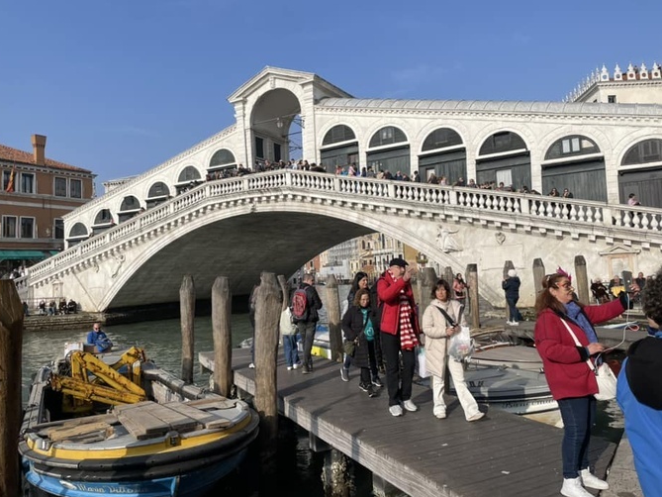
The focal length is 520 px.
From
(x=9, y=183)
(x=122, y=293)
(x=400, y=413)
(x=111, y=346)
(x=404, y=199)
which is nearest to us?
(x=400, y=413)

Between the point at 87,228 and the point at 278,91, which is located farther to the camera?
the point at 87,228

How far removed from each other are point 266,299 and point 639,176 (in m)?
14.0

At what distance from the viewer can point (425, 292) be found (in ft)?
26.5

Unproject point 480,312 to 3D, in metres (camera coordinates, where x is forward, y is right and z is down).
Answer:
(14.91, 4.24, 1.81)

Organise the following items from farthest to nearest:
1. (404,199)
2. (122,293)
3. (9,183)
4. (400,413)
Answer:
(9,183)
(122,293)
(404,199)
(400,413)

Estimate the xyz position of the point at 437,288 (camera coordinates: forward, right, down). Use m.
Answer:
(4.67, 0.95, 0.36)

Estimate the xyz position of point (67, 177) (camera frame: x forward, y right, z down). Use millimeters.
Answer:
(31978, -16120, -4337)

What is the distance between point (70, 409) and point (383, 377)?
434 centimetres

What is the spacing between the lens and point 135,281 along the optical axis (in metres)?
22.0

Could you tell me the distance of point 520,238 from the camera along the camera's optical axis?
14.0m

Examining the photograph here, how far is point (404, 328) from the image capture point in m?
4.81

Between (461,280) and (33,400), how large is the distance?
27.5ft

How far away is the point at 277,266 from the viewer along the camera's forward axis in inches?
1144

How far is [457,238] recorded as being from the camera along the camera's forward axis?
14941 millimetres

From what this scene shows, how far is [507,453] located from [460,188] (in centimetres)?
1163

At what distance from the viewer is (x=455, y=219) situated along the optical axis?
1487 cm

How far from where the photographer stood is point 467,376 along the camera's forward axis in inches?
287

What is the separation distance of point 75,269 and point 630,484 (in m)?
22.7

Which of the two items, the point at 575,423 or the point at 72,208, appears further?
the point at 72,208

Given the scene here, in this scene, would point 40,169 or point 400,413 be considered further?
point 40,169

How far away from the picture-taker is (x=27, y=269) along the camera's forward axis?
22993 mm

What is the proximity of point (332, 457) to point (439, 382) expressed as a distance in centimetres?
140
